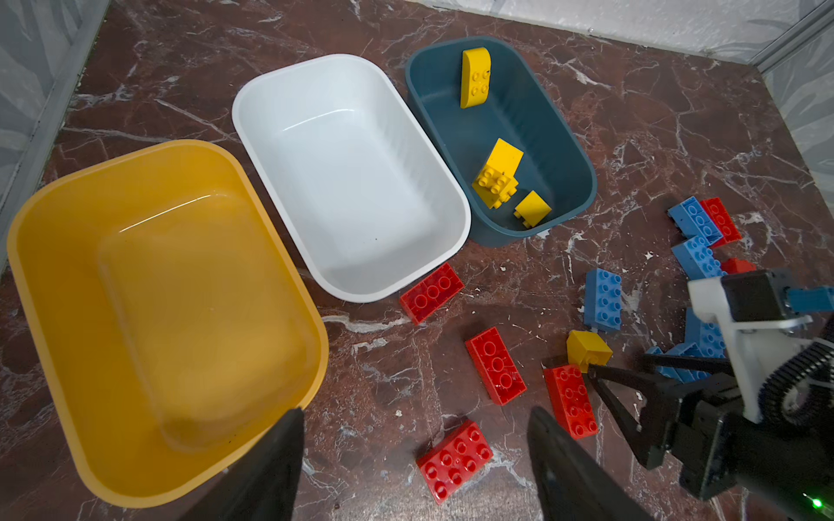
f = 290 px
Q: Bucketing x into two bins where bin 0 is the right half, which does the part of the yellow tub seen at <178, 328> fall in, column 0 or column 1?
A: column 1
Q: To move the yellow tub seen at <178, 328> farther from the frame's centre, would a right or left pan of the camera help?
A: right
